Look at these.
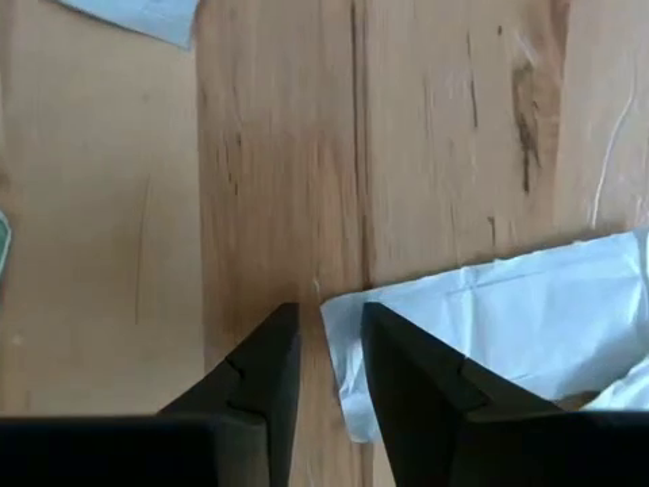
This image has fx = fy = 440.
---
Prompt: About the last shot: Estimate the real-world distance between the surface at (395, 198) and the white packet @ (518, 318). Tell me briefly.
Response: Looks like 0.043m.

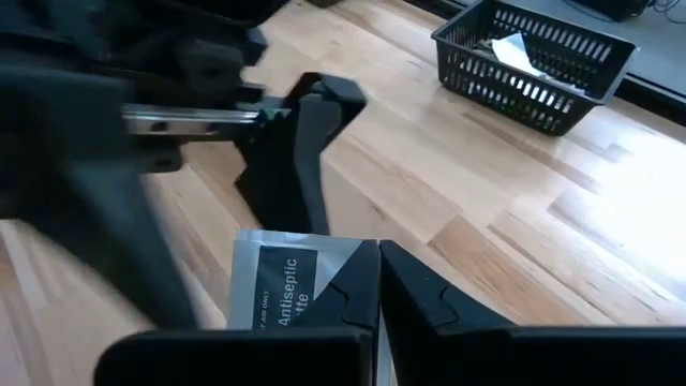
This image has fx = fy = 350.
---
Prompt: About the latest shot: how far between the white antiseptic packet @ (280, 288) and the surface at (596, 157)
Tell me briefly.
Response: They're about 0.304m apart.

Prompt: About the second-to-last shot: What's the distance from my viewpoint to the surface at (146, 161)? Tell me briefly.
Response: It's roughly 0.093m from the lens.

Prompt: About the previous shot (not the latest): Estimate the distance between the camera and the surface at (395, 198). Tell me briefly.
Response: Close to 0.101m.

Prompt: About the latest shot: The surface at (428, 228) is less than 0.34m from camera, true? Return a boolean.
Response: true

